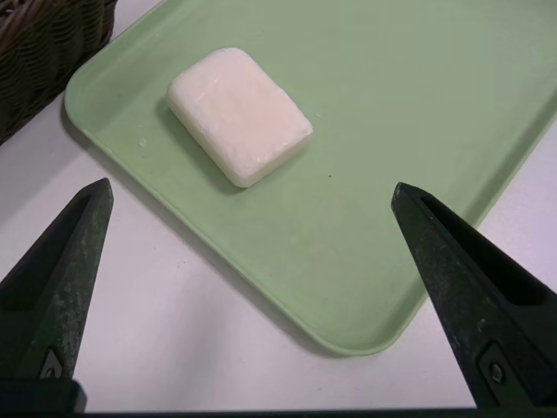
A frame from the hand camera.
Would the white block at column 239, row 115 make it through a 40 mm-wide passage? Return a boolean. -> False
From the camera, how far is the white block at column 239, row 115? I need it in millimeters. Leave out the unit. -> 238
